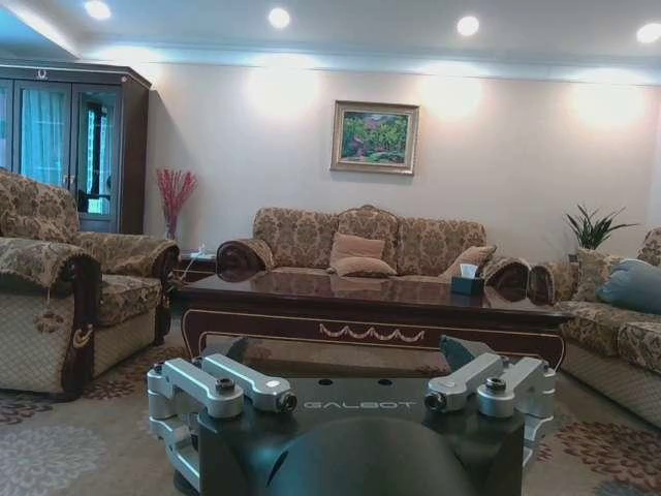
camera depth of the point at (145, 221) = 400 cm
camera range to the point at (421, 34) = 357 cm
est. distance the point at (145, 221) to the point at (458, 244) = 299 cm
estimated depth of the point at (604, 464) = 149 cm
the point at (421, 34)–the point at (269, 40) distance = 142 cm
real distance the point at (618, 408) to the point at (604, 464) = 68 cm
camera depth of the point at (360, 115) = 385 cm
the point at (618, 408) depth estimate = 201 cm
